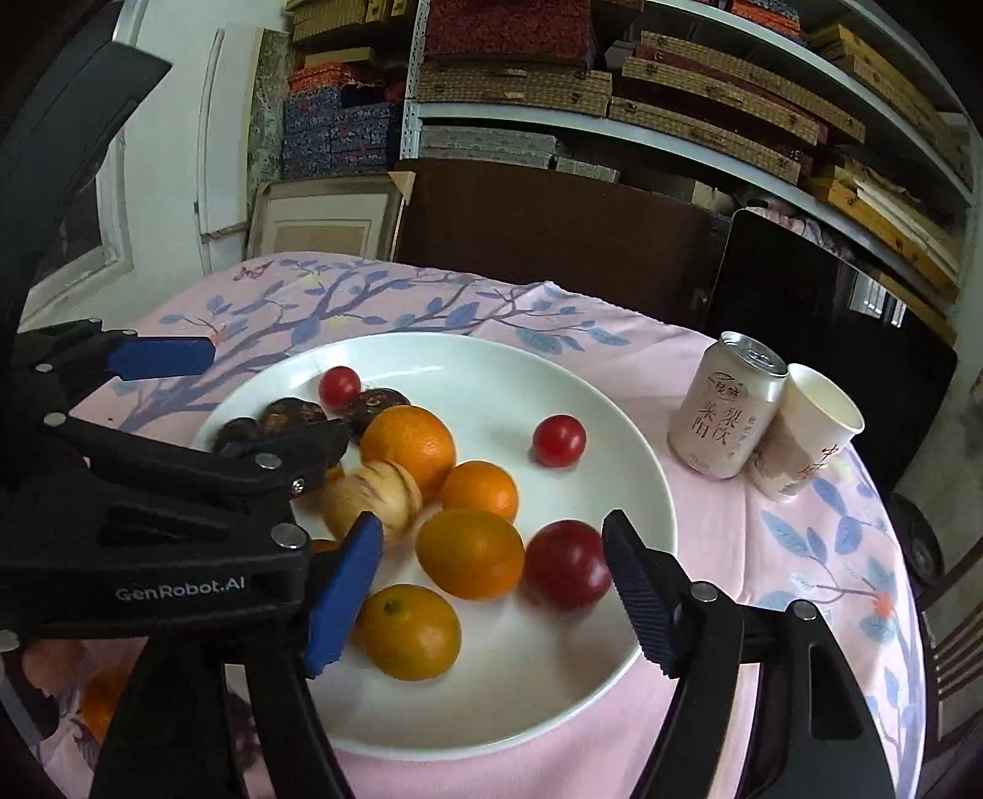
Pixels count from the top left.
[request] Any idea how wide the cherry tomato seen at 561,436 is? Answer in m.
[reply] 0.030
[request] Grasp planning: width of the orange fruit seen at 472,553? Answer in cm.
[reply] 3.9
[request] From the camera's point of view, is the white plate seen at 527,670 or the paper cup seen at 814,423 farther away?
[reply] paper cup
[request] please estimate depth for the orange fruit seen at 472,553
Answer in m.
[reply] 0.120
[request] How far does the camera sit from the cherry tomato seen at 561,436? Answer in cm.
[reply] 20.6
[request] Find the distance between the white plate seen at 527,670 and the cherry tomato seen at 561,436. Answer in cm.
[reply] 12.2
